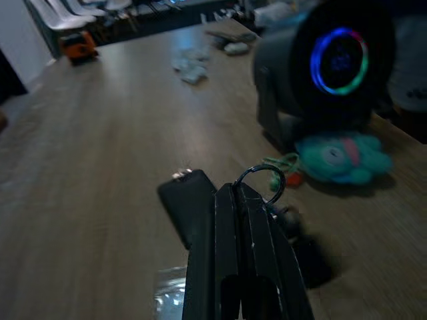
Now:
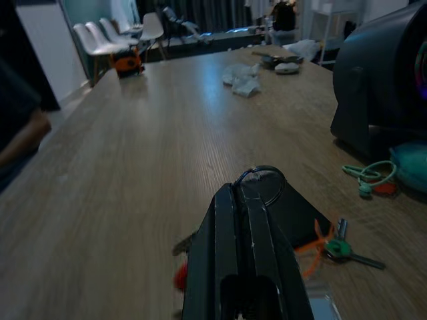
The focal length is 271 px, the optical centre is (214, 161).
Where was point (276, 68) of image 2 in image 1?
[225, 49]
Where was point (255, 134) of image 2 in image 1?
[192, 126]
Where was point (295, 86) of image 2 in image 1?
[241, 69]
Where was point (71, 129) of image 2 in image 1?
[20, 129]
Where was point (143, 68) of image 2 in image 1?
[96, 53]
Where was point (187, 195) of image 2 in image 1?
[119, 196]
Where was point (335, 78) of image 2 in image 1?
[255, 72]
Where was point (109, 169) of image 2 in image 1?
[52, 173]
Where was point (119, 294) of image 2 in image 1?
[47, 296]
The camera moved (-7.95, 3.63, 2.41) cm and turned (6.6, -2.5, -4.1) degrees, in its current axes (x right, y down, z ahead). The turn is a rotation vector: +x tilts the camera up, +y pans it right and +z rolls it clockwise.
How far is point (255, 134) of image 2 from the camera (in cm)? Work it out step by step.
Same point in image 1: (192, 126)
Lens distortion: small
Without the rotation = (192, 126) rotated by (-6.6, 2.5, 4.1) degrees = (205, 156)
Disparity in x = 205 - 255 = -50 px
Pixels from centre = 205 - 214 = -9 px
Depth = (focal length · move right - pixels from centre · move ahead) / disparity = (271 · (-7.95) - (-9) · 2.41) / (-50) = (-2154.45 - (-21.69)) / (-50) = -2132.76 / (-50) = 42.7 cm
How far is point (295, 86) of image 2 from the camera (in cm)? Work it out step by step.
Same point in image 1: (241, 69)
Lens distortion: small
Without the rotation = (241, 69) rotated by (-6.6, 2.5, 4.1) degrees = (257, 105)
Disparity in x = 257 - 295 = -38 px
Pixels from centre = 257 - 214 = 43 px
Depth = (focal length · move right - pixels from centre · move ahead) / disparity = (271 · (-7.95) - 43 · 2.41) / (-38) = (-2154.45 - 103.63) / (-38) = -2258.08 / (-38) = 59.4 cm
